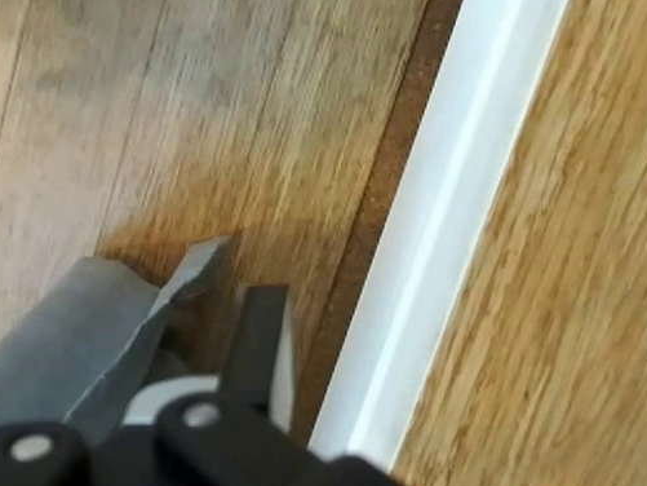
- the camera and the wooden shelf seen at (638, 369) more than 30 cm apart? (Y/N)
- Y
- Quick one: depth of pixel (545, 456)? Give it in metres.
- Approximately 0.377 m
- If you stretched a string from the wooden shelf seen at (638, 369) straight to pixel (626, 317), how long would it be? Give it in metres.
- Approximately 0.023 m
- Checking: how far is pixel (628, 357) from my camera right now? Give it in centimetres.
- Approximately 36.3 cm
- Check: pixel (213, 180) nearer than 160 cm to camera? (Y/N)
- Y
